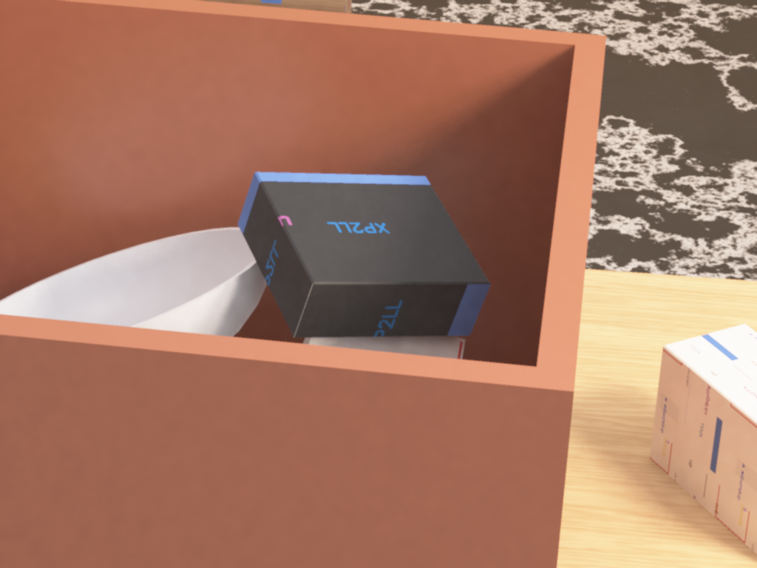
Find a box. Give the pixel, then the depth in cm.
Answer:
[361,255], 93.6 cm

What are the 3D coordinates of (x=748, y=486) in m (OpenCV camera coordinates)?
(0.170, 0.093, 1.049)

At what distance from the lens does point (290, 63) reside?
40.55 inches

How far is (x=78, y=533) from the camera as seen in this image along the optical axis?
81.4 centimetres

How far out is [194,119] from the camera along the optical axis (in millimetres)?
1050

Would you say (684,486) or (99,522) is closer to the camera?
(99,522)

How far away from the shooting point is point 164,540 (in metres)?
0.811

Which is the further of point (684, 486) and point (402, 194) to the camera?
point (684, 486)

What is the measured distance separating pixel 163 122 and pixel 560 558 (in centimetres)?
27.1

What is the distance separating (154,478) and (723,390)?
0.350 m

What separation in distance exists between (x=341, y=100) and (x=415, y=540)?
29.6 centimetres

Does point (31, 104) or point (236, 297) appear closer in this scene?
point (236, 297)

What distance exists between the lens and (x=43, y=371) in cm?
78.2

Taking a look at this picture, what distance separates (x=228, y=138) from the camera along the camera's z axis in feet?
3.453

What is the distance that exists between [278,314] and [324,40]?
14.6 cm

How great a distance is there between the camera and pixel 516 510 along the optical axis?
78.6cm

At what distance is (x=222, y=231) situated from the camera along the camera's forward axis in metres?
1.038

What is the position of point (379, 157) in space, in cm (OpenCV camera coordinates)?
(0.1, -5.8, 104.8)
